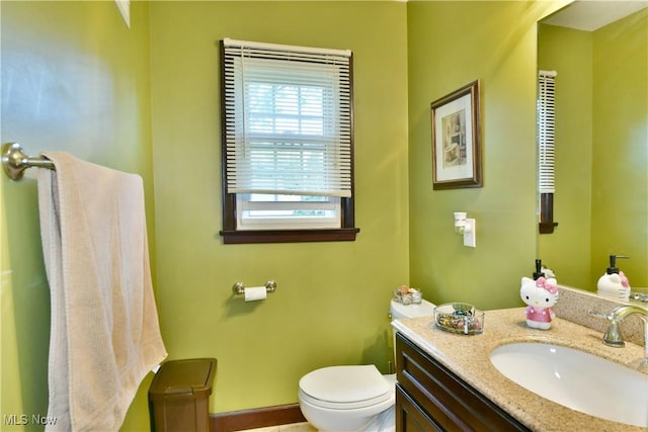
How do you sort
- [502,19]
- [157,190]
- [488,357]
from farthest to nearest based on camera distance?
1. [157,190]
2. [502,19]
3. [488,357]

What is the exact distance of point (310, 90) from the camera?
199 cm

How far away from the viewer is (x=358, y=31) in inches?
81.5

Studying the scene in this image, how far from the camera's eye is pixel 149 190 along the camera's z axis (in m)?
1.74

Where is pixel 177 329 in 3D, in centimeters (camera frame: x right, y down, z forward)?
(-88, 68, 186)

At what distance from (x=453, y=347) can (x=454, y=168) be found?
1.04 metres

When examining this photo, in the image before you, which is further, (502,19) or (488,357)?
(502,19)

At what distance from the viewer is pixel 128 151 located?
1411mm

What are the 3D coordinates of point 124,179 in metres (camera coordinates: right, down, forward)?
(-0.70, -0.13, 1.08)

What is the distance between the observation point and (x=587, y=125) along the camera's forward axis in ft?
3.66

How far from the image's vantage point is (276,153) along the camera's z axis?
1937mm

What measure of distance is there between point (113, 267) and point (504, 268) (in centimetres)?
157

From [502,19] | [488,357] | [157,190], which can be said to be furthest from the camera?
[157,190]

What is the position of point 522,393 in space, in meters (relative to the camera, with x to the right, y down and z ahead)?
(0.47, 0.42, 0.74)

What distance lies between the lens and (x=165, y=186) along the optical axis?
183 centimetres

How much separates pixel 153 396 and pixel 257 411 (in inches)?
26.2

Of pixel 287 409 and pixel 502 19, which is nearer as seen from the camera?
pixel 502 19

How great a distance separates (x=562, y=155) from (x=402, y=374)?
3.43 ft

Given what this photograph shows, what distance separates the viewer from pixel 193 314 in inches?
74.0

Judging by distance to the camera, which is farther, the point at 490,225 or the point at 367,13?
the point at 367,13

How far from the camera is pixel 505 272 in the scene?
1446 mm

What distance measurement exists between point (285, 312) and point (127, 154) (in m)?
1.25

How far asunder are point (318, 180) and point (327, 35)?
3.11 feet
